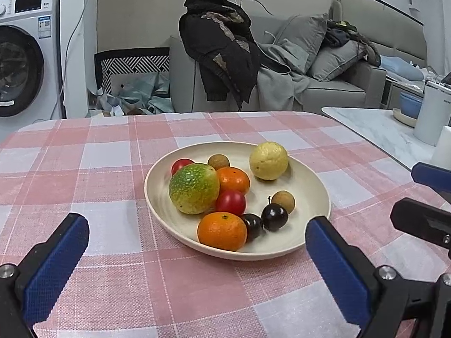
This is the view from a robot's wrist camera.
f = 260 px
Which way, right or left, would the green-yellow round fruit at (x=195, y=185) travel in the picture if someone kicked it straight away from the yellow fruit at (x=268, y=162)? left
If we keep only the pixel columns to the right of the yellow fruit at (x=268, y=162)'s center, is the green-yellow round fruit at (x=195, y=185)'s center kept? no
